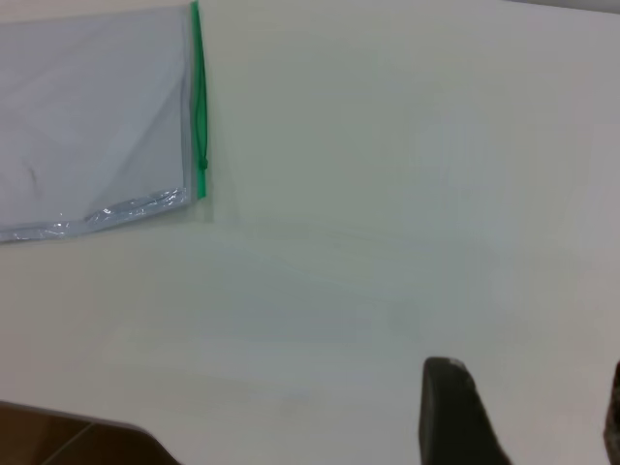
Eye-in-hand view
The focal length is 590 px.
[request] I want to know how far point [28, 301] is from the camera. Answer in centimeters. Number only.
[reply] 50.6
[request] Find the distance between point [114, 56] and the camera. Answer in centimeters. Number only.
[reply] 65.0
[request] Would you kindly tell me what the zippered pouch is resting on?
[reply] On the pale tabletop.
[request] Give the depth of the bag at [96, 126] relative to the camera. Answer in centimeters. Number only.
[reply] 60.0
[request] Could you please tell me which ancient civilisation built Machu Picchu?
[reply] Machu Picchu was built by the Inca civilisation.
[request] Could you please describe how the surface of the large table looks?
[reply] It looks smooth and plain, with a soft, faint sheen.
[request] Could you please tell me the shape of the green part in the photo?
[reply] It is a long, thin, nearly straight strip.
